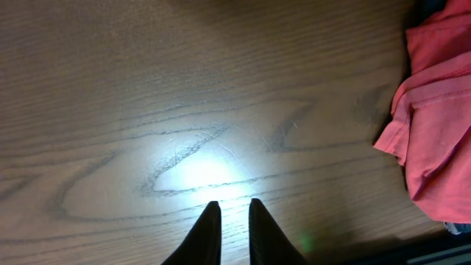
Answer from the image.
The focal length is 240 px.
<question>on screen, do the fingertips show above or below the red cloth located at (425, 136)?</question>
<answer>below</answer>
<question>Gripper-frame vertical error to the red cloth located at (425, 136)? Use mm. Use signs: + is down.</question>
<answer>26</answer>
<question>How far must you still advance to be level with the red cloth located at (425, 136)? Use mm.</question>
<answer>131</answer>
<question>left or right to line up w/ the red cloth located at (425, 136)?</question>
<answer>right</answer>
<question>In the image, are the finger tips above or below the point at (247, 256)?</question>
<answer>above</answer>
